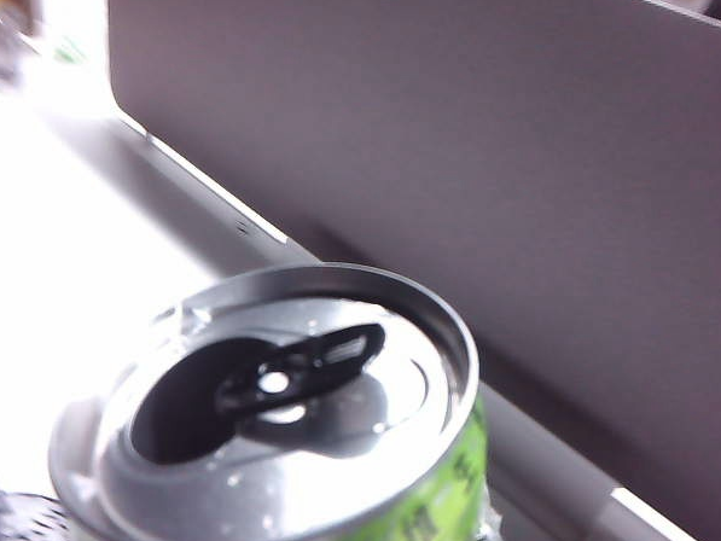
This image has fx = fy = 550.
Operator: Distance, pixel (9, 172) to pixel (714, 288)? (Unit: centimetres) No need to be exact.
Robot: That's roughly 70 cm.
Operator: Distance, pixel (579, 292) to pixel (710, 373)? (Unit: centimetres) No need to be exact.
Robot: That's roughly 10 cm.
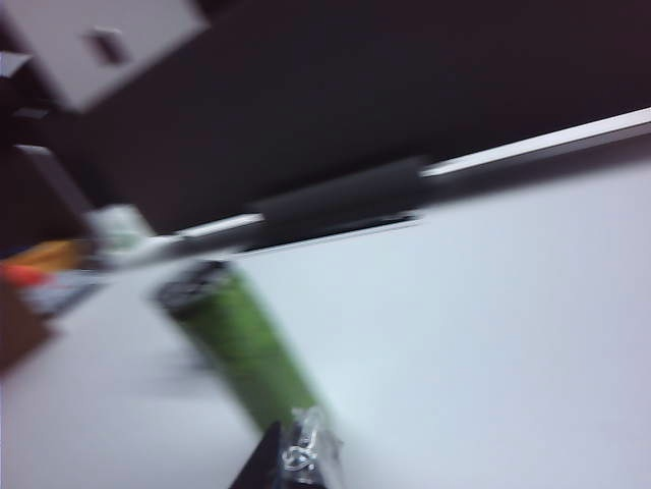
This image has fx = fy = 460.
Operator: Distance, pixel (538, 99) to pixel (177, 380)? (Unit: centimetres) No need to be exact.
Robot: That's roughly 54 cm.
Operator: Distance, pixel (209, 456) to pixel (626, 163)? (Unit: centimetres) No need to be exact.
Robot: That's roughly 49 cm.
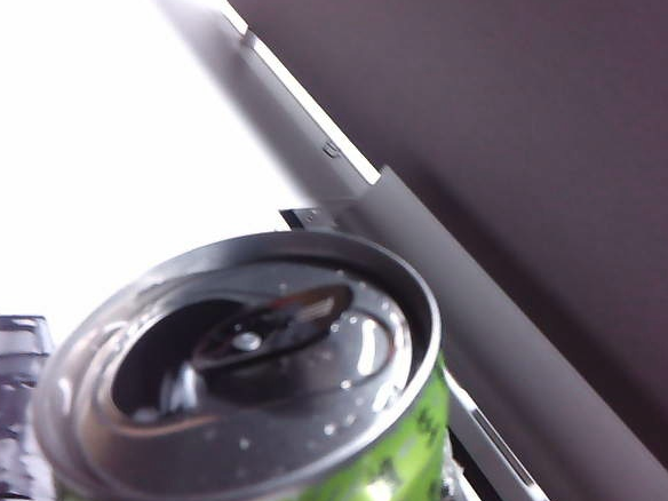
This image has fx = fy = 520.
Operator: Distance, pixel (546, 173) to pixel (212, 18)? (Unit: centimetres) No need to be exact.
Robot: That's roughly 51 cm.
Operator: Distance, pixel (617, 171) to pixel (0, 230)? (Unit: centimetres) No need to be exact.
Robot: That's roughly 39 cm.
